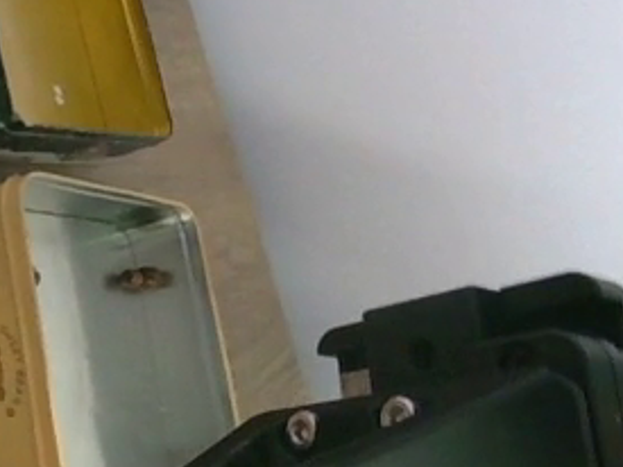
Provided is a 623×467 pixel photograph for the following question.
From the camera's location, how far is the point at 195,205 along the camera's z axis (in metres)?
0.706

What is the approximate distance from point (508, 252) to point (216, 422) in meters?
0.352

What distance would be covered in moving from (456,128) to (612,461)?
680 millimetres

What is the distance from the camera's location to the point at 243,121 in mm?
856

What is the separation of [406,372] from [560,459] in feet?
0.167

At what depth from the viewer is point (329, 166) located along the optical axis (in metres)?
0.840

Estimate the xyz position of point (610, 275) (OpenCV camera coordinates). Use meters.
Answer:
(0.247, 0.035, 0.785)

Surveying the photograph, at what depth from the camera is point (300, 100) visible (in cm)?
83.8

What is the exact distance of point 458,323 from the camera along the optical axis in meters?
0.176

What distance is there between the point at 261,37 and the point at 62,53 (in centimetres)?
30.2

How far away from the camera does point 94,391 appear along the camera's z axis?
0.513 meters

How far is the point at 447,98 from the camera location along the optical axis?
80.4cm

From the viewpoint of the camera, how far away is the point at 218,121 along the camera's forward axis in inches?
31.31

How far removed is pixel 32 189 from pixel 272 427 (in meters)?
0.321

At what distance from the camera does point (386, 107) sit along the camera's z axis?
2.687 ft

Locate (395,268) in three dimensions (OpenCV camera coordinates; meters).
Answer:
(0.074, 0.032, 0.839)

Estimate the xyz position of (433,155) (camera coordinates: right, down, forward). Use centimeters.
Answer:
(10.7, -7.0, 81.4)
